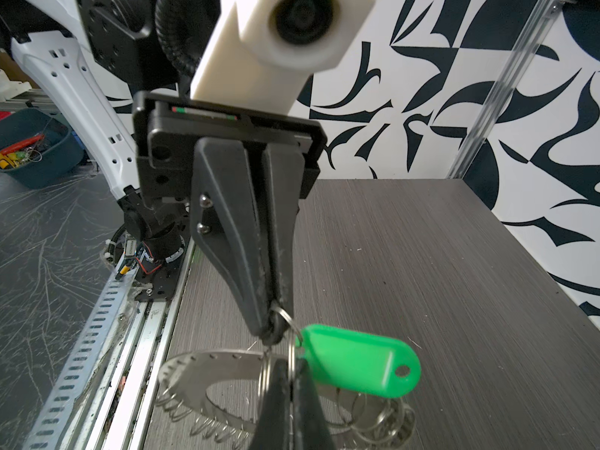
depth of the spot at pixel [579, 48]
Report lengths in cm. Around 51.0 cm.
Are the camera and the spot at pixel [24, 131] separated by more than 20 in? Yes.
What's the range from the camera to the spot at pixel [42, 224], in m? Around 0.499 m.
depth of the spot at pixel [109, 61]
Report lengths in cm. Around 19.3 cm.
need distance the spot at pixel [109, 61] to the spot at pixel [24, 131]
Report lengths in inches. Around 31.2 in.
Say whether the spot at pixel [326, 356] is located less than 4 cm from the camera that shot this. No.
